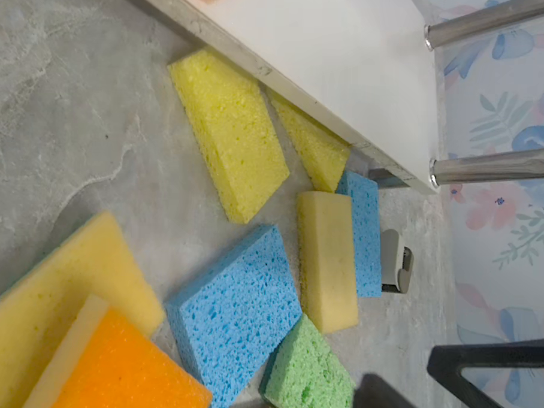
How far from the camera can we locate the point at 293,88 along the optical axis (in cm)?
28.1

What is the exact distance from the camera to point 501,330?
80.4 cm

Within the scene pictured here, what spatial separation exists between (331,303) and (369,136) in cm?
13.9

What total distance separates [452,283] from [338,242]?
42.8cm

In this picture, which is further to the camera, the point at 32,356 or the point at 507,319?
the point at 507,319

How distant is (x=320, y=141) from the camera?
0.405m

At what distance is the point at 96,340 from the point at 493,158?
43.6 cm

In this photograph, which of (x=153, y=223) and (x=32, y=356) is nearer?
(x=32, y=356)

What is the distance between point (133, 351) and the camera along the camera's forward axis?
0.176m

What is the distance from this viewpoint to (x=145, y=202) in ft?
0.798

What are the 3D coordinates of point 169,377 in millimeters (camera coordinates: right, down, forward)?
(-53, 82, 205)

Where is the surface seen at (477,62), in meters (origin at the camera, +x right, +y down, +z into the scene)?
(0.385, -0.267, 0.911)

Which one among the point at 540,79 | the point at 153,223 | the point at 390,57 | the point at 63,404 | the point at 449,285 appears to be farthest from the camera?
the point at 540,79

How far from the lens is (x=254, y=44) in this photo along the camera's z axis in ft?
0.783

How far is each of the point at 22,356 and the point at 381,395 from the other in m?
0.143

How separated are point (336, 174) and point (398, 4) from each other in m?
0.187

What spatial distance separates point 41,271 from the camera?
16.7cm

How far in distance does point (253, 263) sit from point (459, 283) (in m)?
0.638

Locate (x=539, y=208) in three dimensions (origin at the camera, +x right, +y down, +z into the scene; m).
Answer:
(0.419, 0.000, 0.813)

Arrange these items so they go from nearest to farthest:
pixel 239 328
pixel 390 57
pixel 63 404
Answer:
pixel 63 404
pixel 239 328
pixel 390 57

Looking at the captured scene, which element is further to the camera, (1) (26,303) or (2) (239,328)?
(2) (239,328)

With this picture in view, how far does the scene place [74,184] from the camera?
0.662 ft

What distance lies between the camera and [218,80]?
0.286 m
